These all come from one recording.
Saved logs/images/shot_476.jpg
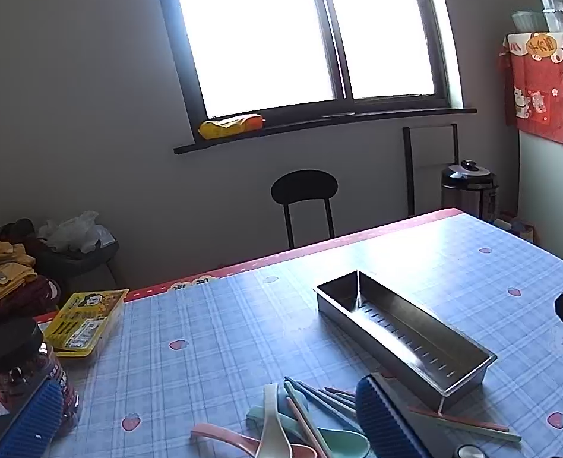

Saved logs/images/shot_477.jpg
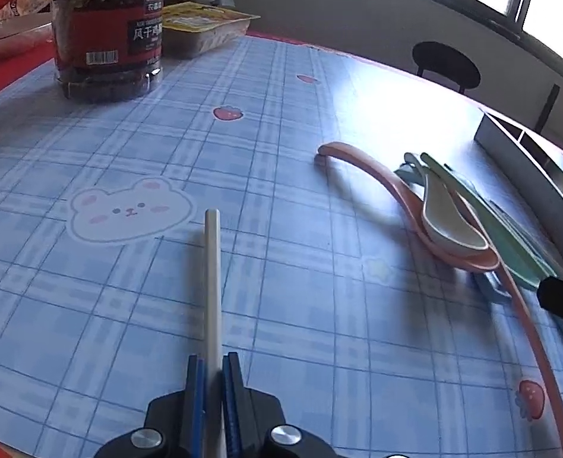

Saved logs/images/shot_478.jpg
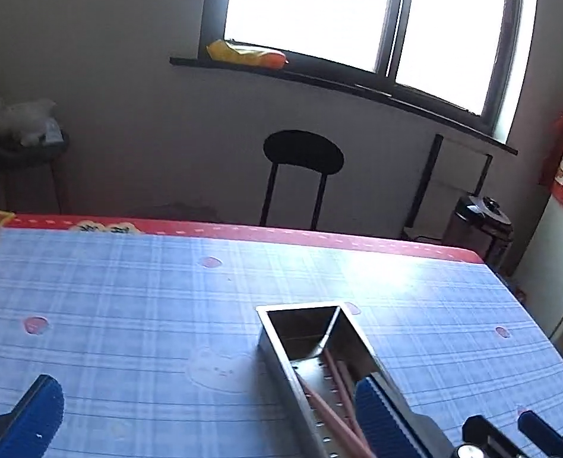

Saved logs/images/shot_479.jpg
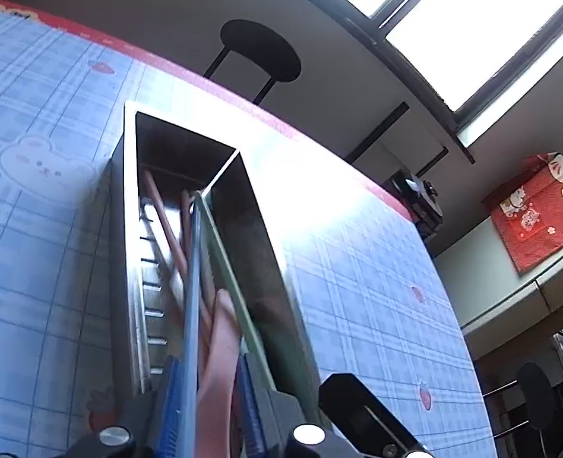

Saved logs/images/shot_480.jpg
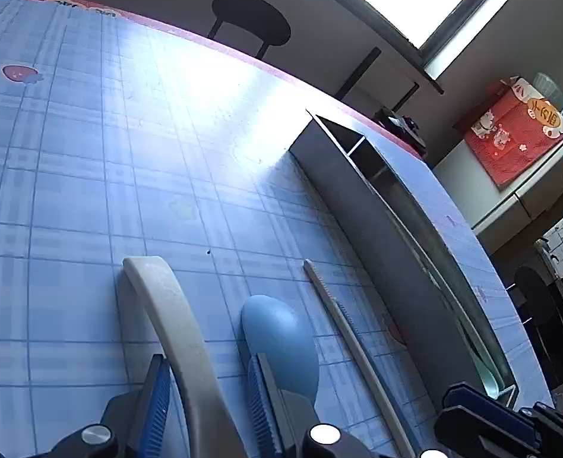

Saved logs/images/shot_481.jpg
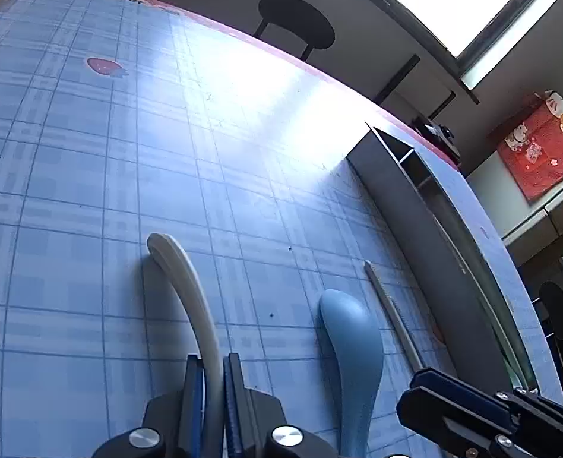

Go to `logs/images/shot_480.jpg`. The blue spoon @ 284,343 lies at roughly 0.5 ft from the camera.
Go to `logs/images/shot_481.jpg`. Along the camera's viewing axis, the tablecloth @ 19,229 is 0.4 ft out.
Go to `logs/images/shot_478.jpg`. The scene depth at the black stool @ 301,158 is 3.6 ft.
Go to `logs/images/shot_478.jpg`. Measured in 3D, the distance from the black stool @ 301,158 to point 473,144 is 3.0 ft.
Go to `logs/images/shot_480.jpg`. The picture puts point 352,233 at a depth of 0.9 ft.
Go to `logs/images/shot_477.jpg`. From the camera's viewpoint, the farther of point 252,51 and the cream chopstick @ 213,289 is point 252,51.
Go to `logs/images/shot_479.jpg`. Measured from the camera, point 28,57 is 0.8 ft away.
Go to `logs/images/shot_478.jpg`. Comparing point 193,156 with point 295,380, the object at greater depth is point 193,156.
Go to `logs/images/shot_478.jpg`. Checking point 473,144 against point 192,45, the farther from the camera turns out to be point 473,144.
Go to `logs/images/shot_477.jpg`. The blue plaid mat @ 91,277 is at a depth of 0.5 ft.
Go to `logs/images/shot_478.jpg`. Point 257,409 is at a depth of 0.9 ft.
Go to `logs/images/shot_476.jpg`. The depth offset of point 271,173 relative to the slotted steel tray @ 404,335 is 3.3 ft.
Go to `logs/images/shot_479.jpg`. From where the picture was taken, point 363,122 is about 4.5 ft away.
